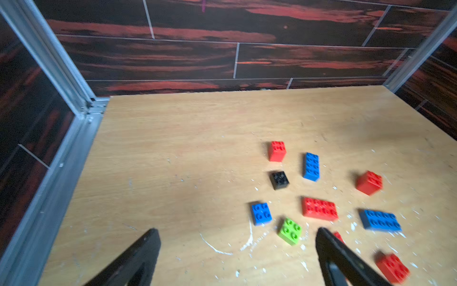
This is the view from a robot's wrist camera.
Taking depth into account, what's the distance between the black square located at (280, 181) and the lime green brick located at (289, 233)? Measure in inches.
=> About 3.8 inches apart.
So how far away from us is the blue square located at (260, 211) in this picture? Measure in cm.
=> The camera is 31.0 centimetres from the blue square located at (260, 211).
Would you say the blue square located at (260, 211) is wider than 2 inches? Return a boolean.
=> false
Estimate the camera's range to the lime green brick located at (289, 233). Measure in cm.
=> It's 29.1 centimetres away.
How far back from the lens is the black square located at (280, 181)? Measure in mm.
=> It's 351 millimetres away.
